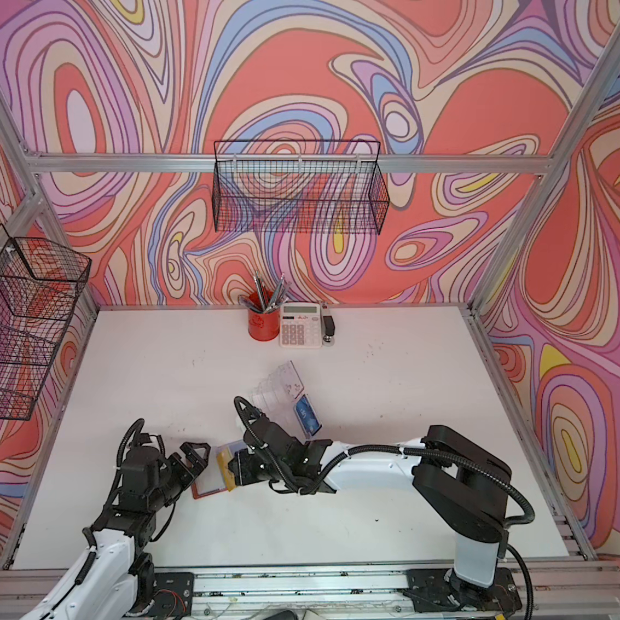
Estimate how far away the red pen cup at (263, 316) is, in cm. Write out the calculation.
True size ≈ 14.4 cm
Edges: (263, 290), (263, 341)
Apparent size = 341 - 290 = 51 px
Focal length ≈ 400 px
Distance = focal length · true size / apparent size = 400 · 14.4 / 51 = 112.9 cm
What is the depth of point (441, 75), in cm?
82.7
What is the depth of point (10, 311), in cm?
83.2
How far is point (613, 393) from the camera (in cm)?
77.8
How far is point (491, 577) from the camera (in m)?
0.615
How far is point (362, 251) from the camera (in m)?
1.147
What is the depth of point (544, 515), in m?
0.849
